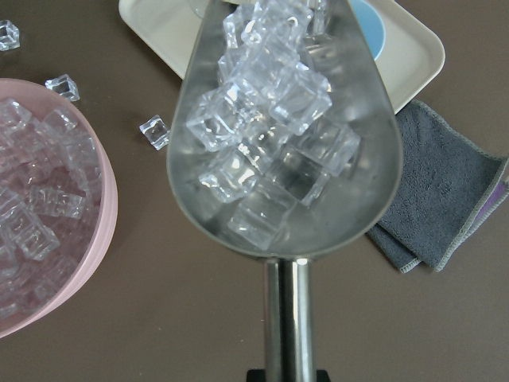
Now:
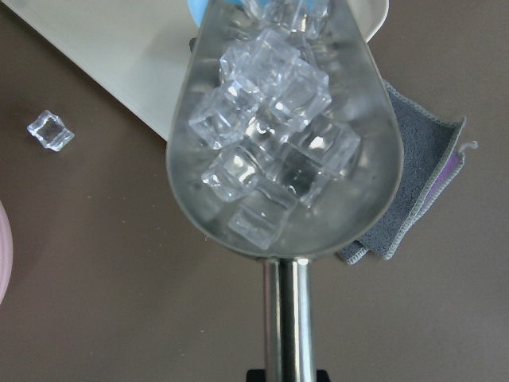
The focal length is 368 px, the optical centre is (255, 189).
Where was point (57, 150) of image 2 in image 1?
[158, 148]
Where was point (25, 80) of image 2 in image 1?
[140, 93]
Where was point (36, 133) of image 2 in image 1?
[144, 133]
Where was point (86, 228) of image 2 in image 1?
[173, 214]
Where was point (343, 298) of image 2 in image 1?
[396, 302]
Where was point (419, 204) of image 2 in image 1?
[469, 223]
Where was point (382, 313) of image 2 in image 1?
[433, 322]
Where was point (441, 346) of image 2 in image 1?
[488, 360]
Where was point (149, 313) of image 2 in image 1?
[217, 295]
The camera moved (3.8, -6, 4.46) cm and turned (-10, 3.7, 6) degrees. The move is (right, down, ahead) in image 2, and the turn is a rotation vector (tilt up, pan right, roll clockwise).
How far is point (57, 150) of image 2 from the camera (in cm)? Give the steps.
In image 1: (158, 148)
Lens distortion: small
Without the rotation = (158, 148) rotated by (10, -3.7, -6) degrees = (121, 92)
Parallax in x = 121 − 57 = 64 px
Pixels from centre = 121 − 255 = -134 px
Depth = (focal length × move right − pixels from centre × move ahead) ÷ parallax = (368 × 3.8 − (-134) × 4.46) ÷ 64 = (1398.4 − (-597.64)) ÷ 64 = 1996.04 ÷ 64 = 31.2 cm
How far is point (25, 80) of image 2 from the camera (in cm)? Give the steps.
In image 1: (140, 93)
Lens distortion: small
Without the rotation = (140, 93) rotated by (10, -3.7, -6) degrees = (91, 32)
Parallax in x = 91 − 25 = 66 px
Pixels from centre = 91 − 255 = -164 px
Depth = (focal length × move right − pixels from centre × move ahead) ÷ parallax = (368 × 3.8 − (-164) × 4.46) ÷ 66 = (1398.4 − (-731.44)) ÷ 66 = 2129.84 ÷ 66 = 32.3 cm
